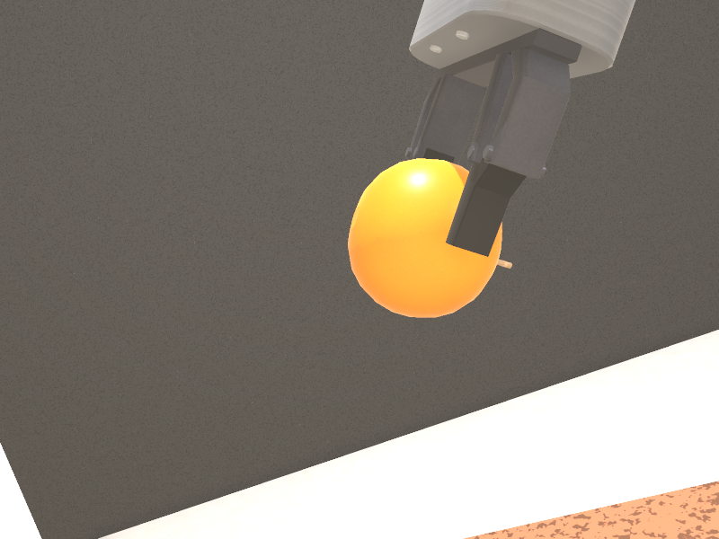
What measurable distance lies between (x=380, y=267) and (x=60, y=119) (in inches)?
92.96

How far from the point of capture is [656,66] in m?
2.490

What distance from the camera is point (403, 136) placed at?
2.436 meters

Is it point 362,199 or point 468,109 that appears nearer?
point 362,199

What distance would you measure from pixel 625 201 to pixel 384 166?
3.052ft

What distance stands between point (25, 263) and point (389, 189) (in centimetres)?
242.8

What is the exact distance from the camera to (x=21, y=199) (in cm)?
233.8

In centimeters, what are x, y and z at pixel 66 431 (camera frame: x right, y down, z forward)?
(-107.7, 59.5, 247.5)

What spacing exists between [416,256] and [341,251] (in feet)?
7.332

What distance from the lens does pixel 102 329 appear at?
2.432 metres

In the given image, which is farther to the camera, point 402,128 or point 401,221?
point 402,128

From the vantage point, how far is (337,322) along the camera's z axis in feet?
8.249

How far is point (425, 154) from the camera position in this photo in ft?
0.992

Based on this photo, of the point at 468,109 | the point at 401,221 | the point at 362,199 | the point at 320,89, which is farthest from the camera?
the point at 320,89

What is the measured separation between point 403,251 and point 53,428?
2565 mm

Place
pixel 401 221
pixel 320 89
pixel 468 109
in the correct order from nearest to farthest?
pixel 401 221, pixel 468 109, pixel 320 89

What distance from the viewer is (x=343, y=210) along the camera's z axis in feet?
8.053

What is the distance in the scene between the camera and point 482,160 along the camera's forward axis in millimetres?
231

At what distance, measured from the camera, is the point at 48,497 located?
2.505 metres

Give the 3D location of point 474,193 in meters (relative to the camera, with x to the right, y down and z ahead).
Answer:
(0.040, -0.026, 0.231)

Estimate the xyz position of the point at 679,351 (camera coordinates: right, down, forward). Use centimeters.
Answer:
(122.6, 31.6, 258.8)

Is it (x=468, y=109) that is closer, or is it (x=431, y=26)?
(x=431, y=26)

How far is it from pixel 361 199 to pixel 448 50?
73 mm
